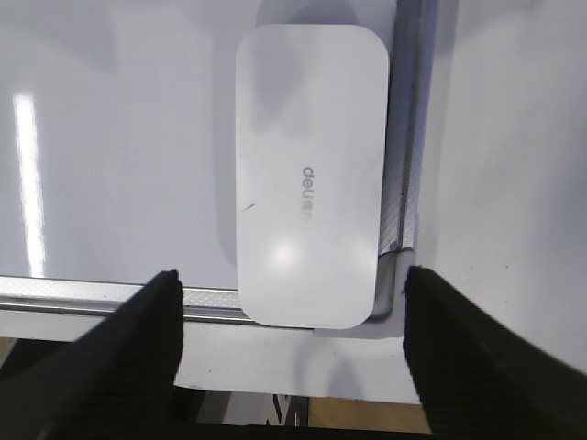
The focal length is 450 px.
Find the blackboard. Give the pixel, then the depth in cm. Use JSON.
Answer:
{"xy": [110, 137], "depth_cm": 22.5}

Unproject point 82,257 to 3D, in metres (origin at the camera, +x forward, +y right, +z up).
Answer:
(0.240, -0.113, -0.028)

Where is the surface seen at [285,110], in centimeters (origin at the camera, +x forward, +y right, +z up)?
(18.2, -0.4, 3.8)

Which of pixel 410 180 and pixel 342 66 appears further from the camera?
pixel 410 180

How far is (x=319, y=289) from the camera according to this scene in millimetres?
199

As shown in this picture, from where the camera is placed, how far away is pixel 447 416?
96 millimetres

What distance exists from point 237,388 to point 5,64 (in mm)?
209

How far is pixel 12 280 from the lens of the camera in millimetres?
243

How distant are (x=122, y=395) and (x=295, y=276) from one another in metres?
0.12

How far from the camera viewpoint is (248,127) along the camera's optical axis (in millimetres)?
184

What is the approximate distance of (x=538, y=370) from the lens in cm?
7.3

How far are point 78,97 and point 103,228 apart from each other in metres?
0.07

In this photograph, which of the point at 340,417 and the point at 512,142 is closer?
the point at 512,142

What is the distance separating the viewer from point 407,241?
217 millimetres

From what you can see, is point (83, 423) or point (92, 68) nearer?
point (83, 423)

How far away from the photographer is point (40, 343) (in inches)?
10.46

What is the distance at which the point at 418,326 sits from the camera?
0.11 meters

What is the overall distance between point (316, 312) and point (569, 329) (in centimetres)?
14.1
